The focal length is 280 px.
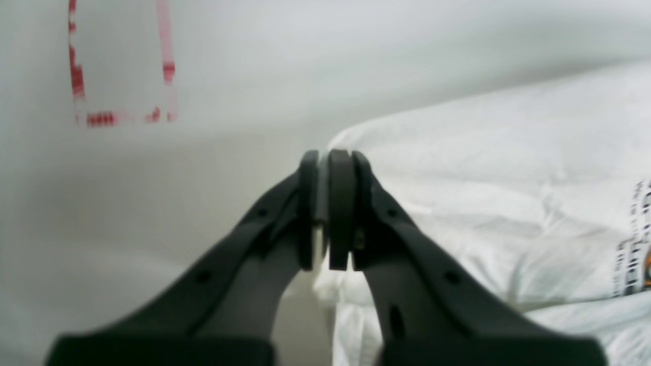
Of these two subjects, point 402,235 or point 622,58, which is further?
point 622,58

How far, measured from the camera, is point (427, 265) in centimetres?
6.4

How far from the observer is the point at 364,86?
0.231 m

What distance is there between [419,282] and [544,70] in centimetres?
26.1

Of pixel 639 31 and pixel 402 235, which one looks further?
pixel 639 31

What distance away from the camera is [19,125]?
0.773ft

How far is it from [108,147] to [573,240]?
0.384 metres

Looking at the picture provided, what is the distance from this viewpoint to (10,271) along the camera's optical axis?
0.758 ft

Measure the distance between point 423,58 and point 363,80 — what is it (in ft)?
0.177

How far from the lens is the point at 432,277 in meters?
0.061

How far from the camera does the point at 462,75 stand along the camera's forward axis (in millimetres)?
230

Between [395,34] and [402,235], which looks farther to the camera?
[395,34]

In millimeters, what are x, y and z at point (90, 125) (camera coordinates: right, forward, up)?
(-196, 235, 48)

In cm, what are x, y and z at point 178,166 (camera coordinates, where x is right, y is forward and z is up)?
(-12.1, 23.2, 1.4)

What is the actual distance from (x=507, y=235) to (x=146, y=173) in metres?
0.294

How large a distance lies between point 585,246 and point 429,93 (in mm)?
174

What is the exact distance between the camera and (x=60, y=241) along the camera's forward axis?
0.231 metres

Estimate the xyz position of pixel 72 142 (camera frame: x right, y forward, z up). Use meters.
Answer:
(-0.210, 0.234, 0.034)

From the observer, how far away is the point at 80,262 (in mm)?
230

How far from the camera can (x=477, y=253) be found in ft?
0.691

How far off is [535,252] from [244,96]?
26.5 cm
